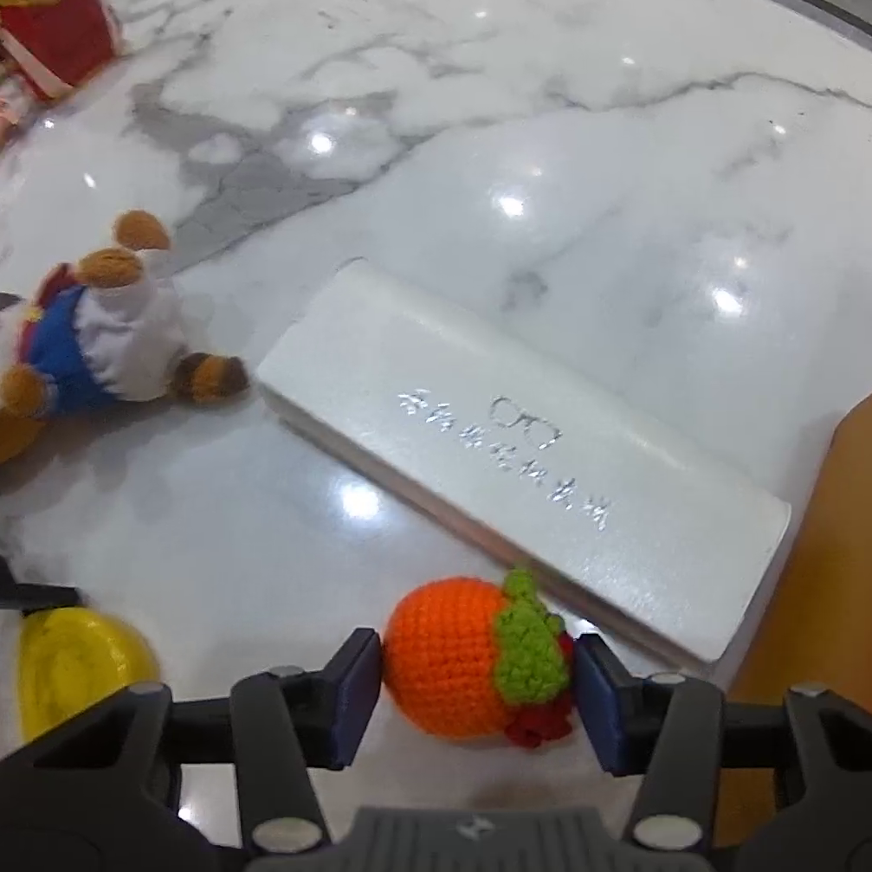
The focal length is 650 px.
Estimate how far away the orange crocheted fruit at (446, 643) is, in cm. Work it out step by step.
Physical size ≈ 3.6 cm
Edge pixels: (443, 579), (451, 739)
Size in pixels = √((451 − 443)² + (739 − 579)²) = 160 px
Depth = focal length × physical size / size in pixels = 650 × 3.6 / 160 = 14.6 cm
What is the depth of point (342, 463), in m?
0.200
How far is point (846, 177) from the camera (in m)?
0.233
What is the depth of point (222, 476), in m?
0.199
